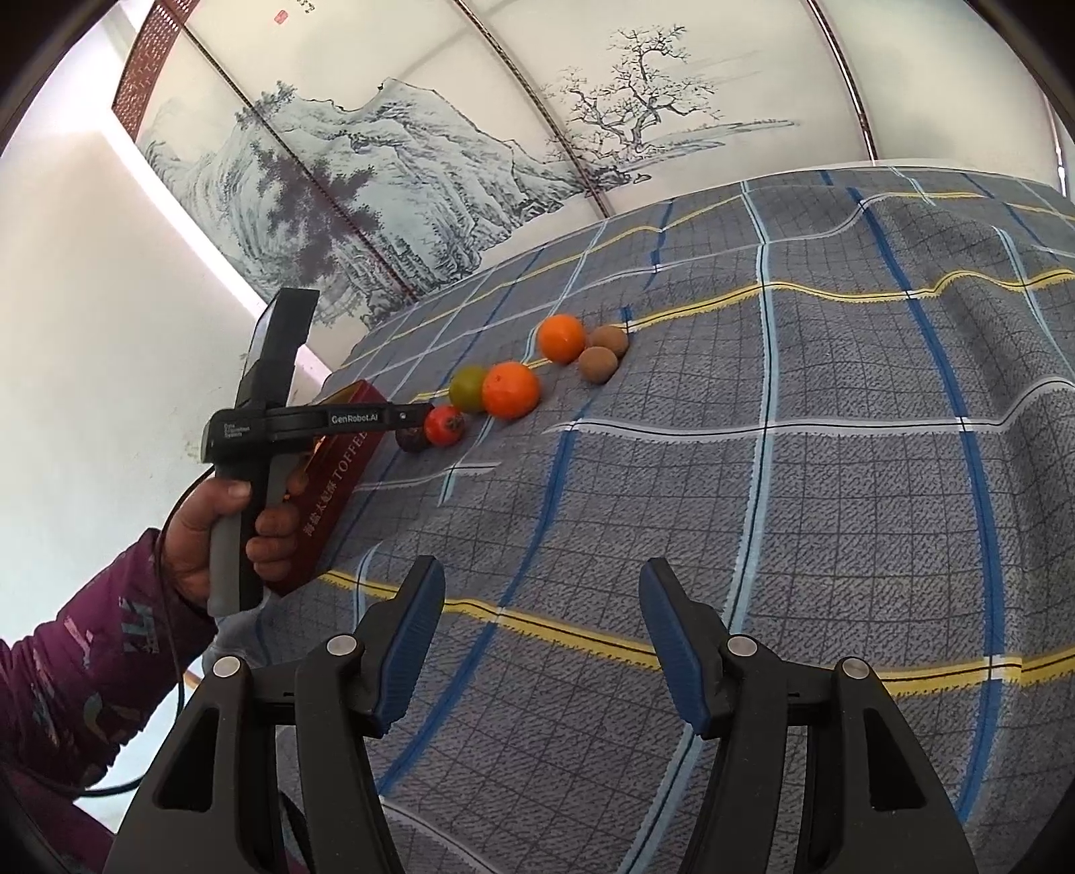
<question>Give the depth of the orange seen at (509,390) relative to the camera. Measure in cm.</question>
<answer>Relative to the camera, the orange seen at (509,390) sits at a depth of 27 cm.</answer>
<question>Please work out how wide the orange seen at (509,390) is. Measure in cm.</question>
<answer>To fit around the orange seen at (509,390), the fingers should spread 4 cm.</answer>
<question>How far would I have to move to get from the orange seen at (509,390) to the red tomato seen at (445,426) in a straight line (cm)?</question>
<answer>From the orange seen at (509,390) to the red tomato seen at (445,426) it is 6 cm.</answer>
